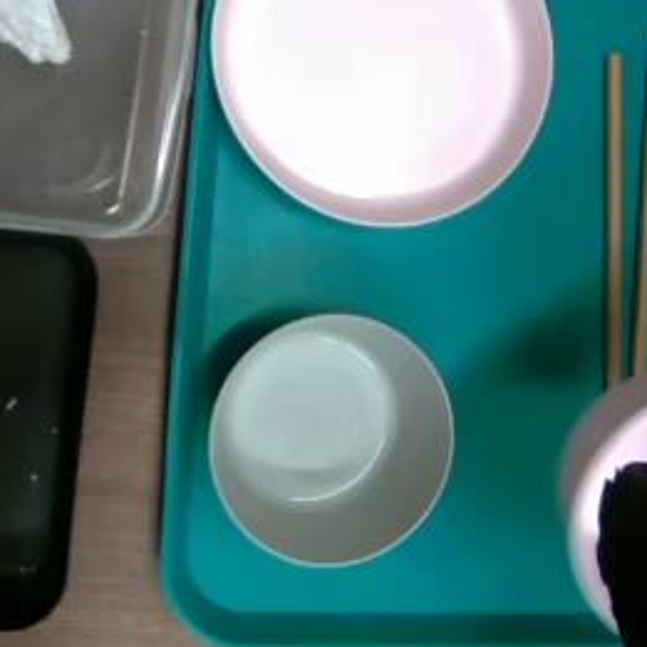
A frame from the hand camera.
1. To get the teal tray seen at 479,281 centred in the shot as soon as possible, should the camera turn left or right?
right
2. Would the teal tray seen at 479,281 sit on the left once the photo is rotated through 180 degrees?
yes
